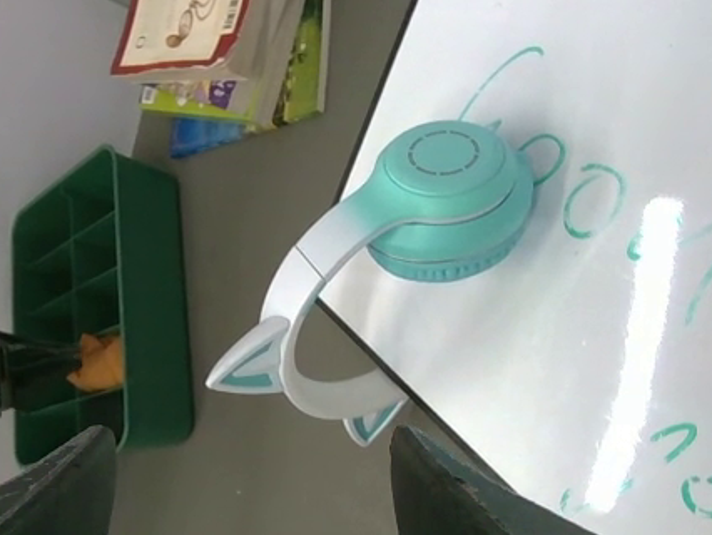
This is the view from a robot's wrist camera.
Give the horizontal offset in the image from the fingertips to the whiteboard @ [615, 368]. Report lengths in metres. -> 0.174 metres to the right
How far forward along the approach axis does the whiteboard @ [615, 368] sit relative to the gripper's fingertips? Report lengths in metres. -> 0.117 metres
